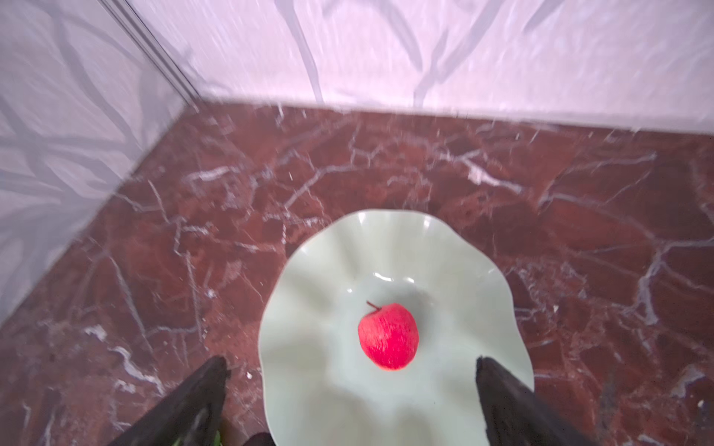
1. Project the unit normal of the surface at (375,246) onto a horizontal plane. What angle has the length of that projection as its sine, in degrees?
53
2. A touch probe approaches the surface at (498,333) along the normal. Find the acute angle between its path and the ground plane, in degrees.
32
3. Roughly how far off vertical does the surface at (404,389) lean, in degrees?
86
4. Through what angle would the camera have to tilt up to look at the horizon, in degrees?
58
